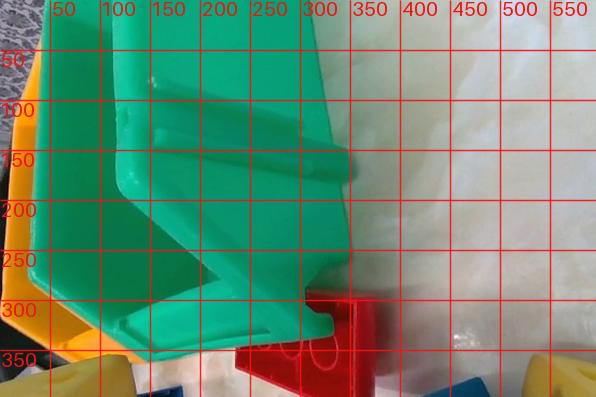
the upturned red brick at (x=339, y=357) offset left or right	0.3 centimetres right.
